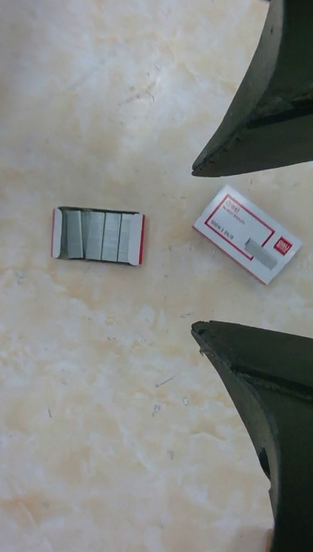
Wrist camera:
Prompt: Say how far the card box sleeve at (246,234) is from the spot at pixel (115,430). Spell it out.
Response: Nineteen centimetres.

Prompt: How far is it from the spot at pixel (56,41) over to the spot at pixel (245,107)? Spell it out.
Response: Twenty-four centimetres.

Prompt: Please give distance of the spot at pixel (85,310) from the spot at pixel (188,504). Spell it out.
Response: Eighteen centimetres.

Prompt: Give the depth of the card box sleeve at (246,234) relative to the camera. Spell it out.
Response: Twenty-four centimetres.

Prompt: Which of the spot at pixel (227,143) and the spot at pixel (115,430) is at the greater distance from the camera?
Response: The spot at pixel (115,430).

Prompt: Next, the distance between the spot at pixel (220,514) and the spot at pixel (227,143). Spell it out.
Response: Twenty-nine centimetres.

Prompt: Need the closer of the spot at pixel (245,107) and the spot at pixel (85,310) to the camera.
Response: The spot at pixel (245,107).

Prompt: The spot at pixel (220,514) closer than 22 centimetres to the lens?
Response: No.

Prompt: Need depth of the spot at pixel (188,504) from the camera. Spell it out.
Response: Twenty-eight centimetres.

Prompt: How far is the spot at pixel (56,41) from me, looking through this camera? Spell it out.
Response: Twenty-five centimetres.

